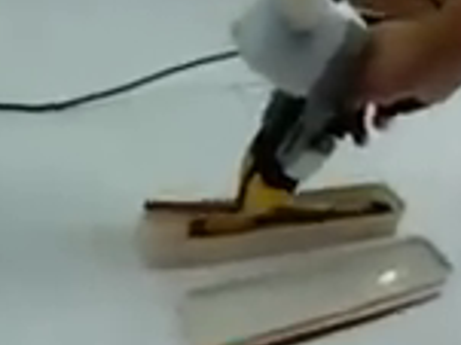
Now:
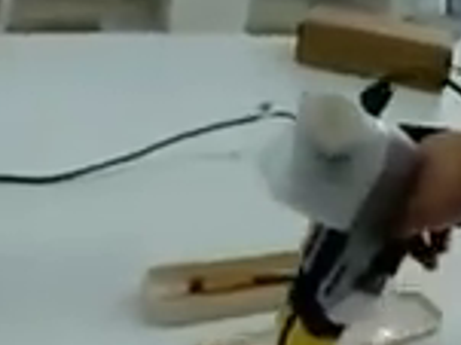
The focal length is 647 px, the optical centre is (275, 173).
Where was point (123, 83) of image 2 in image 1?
[126, 10]
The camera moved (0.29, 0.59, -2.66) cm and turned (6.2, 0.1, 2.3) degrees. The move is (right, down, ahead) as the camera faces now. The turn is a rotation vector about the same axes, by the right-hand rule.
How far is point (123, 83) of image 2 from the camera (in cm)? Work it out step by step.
Match in image 1: (126, 10)
Lens distortion: too large to triangulate
Depth ≈ 101.8 cm
